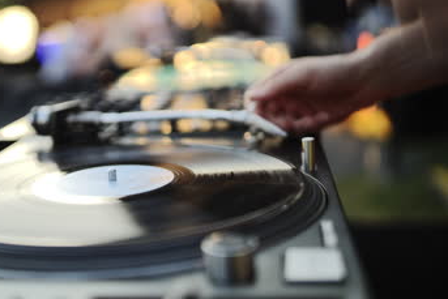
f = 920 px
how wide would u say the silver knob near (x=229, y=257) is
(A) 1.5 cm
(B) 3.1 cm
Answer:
(B) 3.1 cm
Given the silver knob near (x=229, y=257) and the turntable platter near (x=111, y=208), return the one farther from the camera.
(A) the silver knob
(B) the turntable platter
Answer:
(B) the turntable platter
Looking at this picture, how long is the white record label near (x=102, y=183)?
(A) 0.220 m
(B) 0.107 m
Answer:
(B) 0.107 m
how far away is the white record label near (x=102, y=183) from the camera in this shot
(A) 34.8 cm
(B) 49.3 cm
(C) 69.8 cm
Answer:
(C) 69.8 cm
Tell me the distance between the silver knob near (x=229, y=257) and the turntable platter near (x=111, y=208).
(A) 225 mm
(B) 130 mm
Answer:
(B) 130 mm
